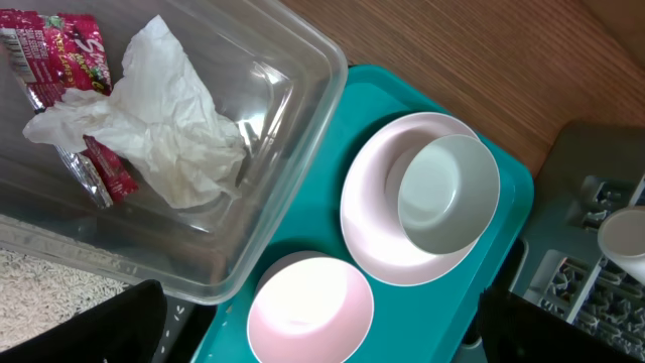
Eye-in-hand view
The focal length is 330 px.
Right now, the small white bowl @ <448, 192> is 311 mm from the gripper tips.
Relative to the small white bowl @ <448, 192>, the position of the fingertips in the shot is lower.
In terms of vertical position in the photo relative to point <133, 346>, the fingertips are further up.
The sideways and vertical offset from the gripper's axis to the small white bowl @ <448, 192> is 142 mm to the right and 101 mm down.
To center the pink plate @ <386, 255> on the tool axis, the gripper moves 69 mm to the right and 157 mm down.
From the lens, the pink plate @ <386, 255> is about 359 mm away.
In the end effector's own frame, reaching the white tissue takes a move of 123 mm to the left, 6 mm up and 165 mm forward.
